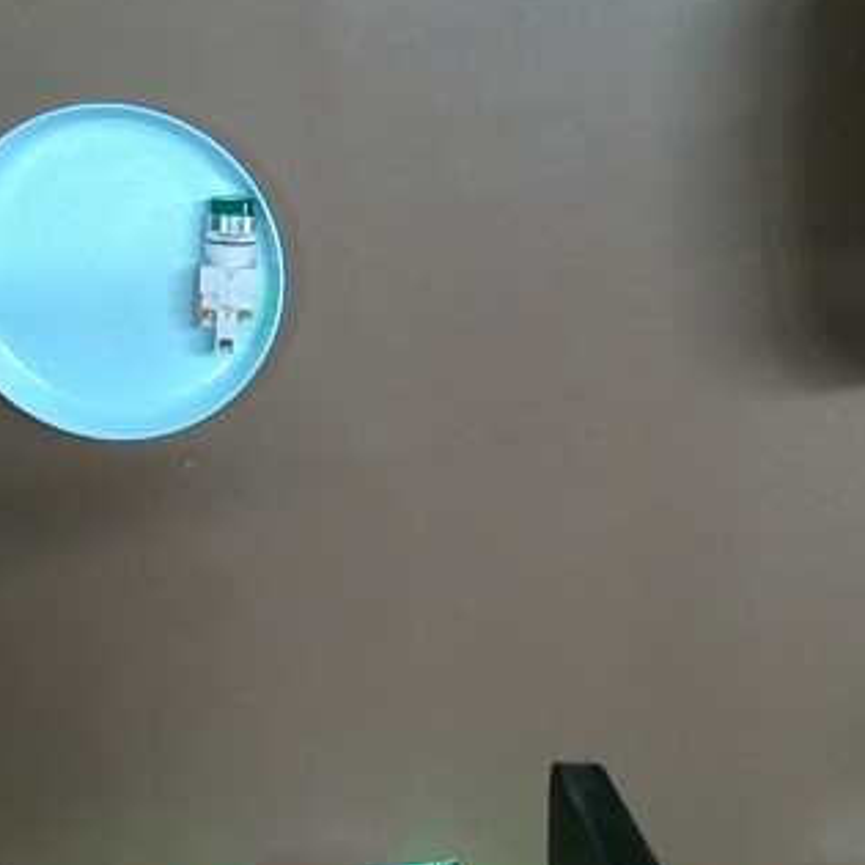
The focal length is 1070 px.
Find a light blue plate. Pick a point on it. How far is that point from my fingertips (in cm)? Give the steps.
Where the fingertips would meet: at (241, 793), depth ≈ 16.4 cm
Light blue plate: at (70, 256), depth ≈ 58.6 cm
Ahead = object depth − fingertip depth = 58.6 − 16.4 = 42.2 cm
Right of the fingertips ≈ -12.1 cm
Down from the fingertips ≈ -13.6 cm
Straight-line distance = √(ahead² + right² + down²) = √(42.2² + (-12.1)² + (-13.6)²) = 46.0 cm
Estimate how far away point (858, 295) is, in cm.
59.6
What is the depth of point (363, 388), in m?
0.612
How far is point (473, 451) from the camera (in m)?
0.624
